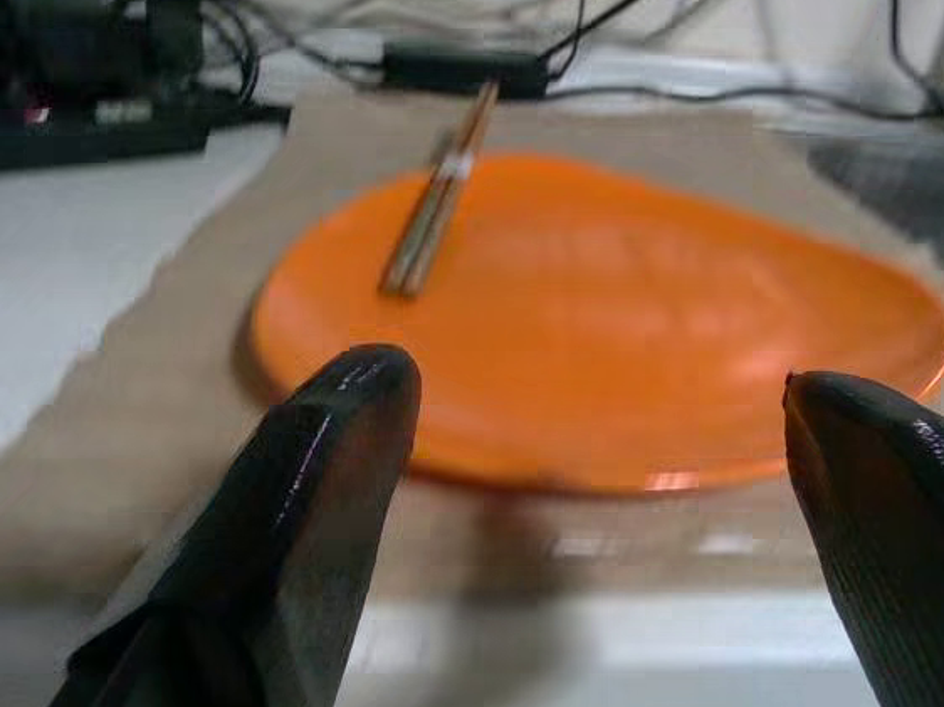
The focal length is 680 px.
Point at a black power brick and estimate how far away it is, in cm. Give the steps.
Pixel: (415, 64)
Opposite edges: (383, 62), (547, 78)
Span in the image = sqrt((547 - 383)^2 + (78 - 62)^2) = 165 px
Real span: about 13.3 cm
Depth = focal length * real span / span in the image = 680 * 13.3 / 165 = 54.8 cm
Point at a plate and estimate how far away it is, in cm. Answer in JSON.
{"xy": [607, 331], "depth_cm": 23.7}
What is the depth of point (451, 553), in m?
0.154
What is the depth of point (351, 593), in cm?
7.9
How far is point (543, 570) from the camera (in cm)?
15.2
